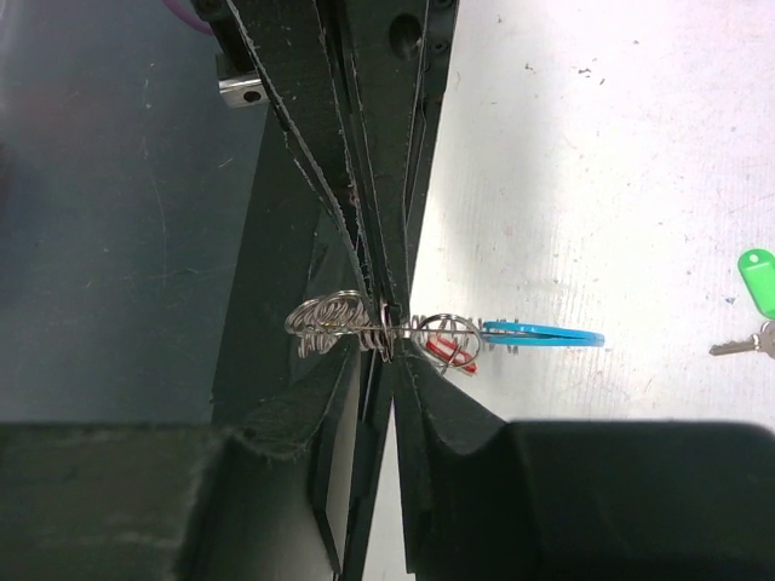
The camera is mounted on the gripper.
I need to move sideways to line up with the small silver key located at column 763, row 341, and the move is 25 cm right.
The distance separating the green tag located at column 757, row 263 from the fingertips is 31 cm.
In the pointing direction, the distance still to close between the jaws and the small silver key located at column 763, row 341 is 9 cm.
